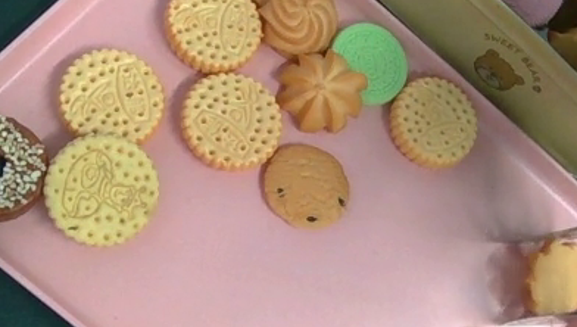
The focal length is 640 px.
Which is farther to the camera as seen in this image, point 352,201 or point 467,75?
point 467,75

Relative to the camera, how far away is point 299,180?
0.307 metres

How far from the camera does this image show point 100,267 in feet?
0.897

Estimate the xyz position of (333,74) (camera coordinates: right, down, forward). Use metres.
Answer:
(0.022, -0.043, 0.318)

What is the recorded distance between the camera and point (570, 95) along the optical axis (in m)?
0.328

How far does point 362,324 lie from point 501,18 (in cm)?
16.4

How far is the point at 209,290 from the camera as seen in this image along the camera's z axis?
11.25 inches

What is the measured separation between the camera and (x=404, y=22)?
359 millimetres

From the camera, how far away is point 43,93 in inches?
11.23

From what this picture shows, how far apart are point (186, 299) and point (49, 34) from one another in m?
0.135

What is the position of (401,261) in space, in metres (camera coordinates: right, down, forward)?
(0.056, 0.049, 0.320)

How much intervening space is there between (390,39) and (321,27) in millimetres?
42

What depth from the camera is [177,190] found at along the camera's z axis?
0.963 ft

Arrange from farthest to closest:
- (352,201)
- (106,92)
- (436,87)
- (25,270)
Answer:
1. (436,87)
2. (352,201)
3. (106,92)
4. (25,270)

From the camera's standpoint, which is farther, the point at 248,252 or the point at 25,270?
the point at 248,252

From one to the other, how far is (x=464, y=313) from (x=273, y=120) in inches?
5.40

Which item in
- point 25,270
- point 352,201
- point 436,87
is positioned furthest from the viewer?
point 436,87

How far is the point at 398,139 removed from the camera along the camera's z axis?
13.00 inches

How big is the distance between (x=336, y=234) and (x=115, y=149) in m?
0.113

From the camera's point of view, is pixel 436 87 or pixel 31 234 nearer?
pixel 31 234

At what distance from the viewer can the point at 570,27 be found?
13.80 inches

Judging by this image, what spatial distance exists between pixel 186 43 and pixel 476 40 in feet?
0.488

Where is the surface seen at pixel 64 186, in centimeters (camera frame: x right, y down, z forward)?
(-9.3, 1.0, 26.2)
